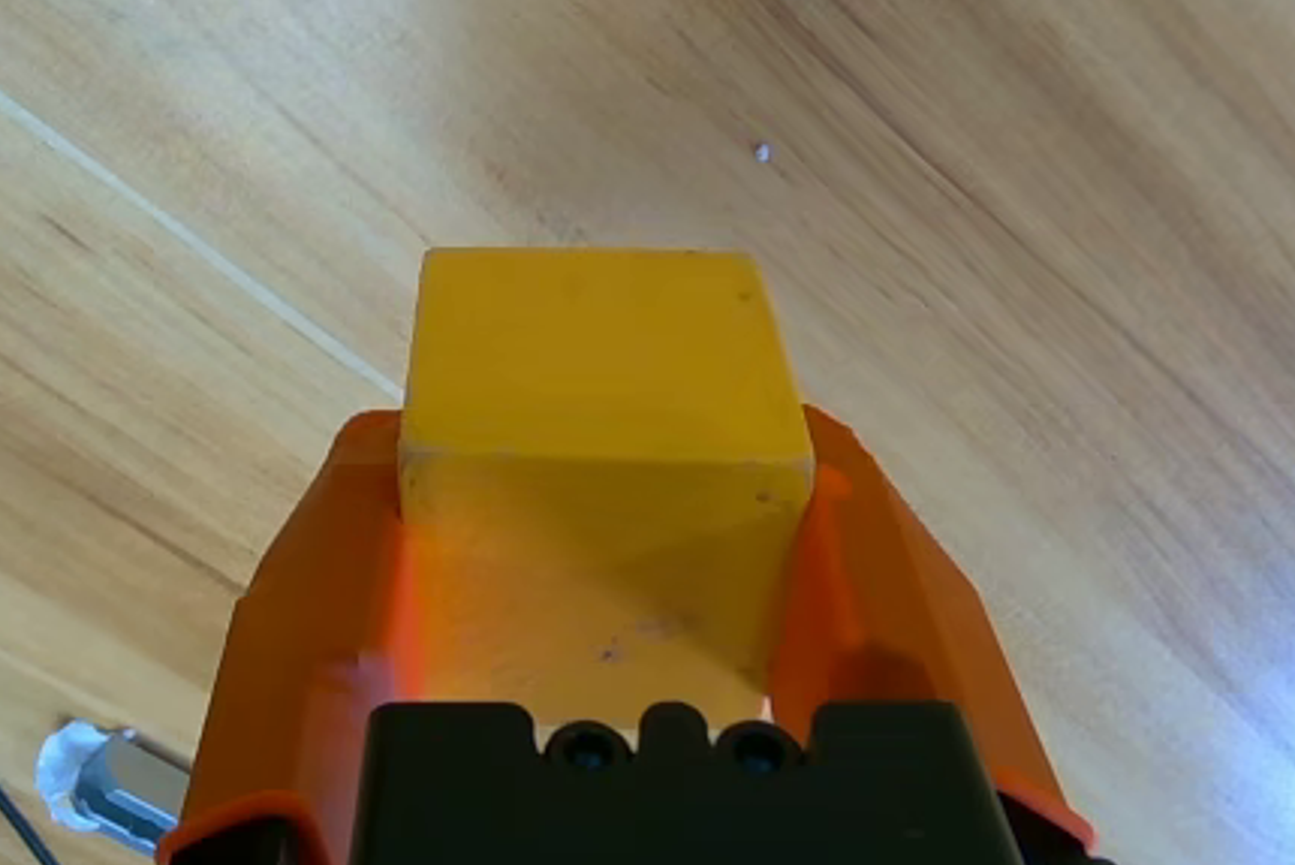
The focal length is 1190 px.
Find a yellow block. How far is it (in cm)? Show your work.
Location: (603, 447)
Opposite edges: (402, 488), (808, 488)
Size in pixels = 808 − 402 = 406 px
Real size ≈ 4.2 cm
Distance = focal length × real size ÷ size in pixels = 1190 × 4.2 ÷ 406 = 12.3 cm
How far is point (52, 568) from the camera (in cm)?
24.6
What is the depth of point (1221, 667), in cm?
26.6
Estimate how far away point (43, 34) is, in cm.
18.9
